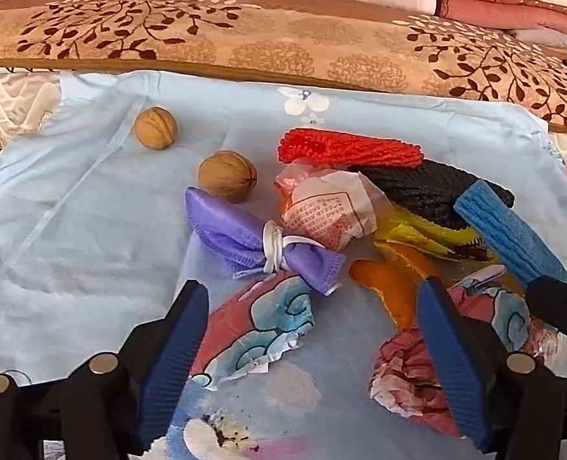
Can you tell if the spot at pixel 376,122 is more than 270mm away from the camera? Yes.
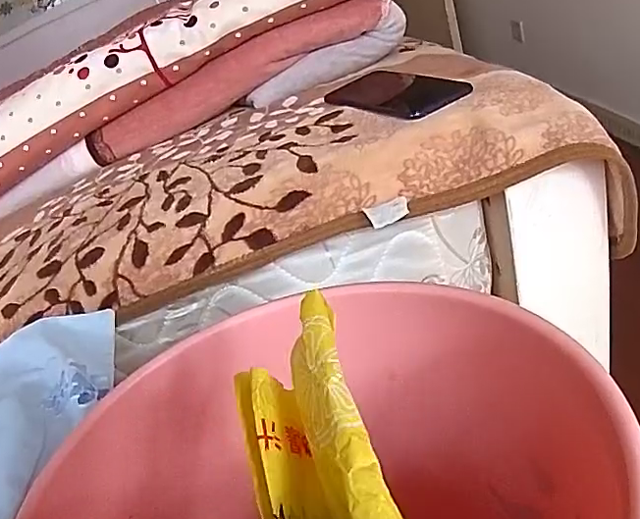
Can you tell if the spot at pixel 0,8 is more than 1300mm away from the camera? Yes.
